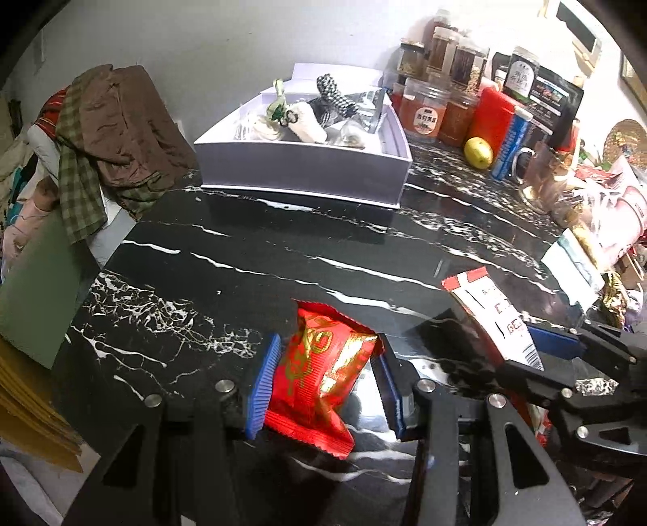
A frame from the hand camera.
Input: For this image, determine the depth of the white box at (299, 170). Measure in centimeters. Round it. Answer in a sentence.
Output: In camera coordinates, the white box at (299, 170) has a depth of 23 centimeters.
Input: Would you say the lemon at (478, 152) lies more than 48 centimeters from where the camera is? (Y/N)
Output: N
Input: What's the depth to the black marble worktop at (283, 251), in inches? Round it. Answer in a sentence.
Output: Relative to the camera, the black marble worktop at (283, 251) sits at a depth of 8 inches.
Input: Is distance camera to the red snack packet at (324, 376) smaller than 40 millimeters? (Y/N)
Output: N
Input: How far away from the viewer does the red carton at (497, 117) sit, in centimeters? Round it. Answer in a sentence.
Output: The red carton at (497, 117) has a depth from the camera of 29 centimeters.
